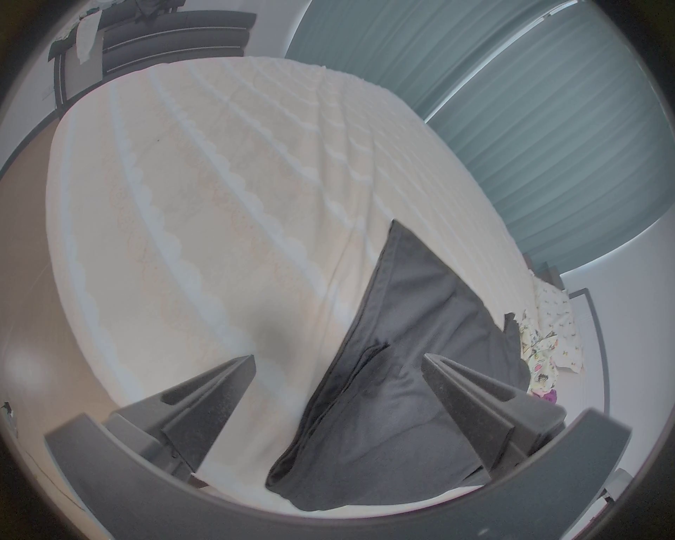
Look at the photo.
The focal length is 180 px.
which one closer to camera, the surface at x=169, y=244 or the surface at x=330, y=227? surface at x=169, y=244
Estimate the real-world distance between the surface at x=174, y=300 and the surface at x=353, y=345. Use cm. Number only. 13.4
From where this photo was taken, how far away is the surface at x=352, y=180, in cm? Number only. 22.5
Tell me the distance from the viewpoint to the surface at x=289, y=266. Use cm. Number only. 14.4
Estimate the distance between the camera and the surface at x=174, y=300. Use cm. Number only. 9.5
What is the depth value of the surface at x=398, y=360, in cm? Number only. 15.0
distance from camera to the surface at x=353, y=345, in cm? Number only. 13.9
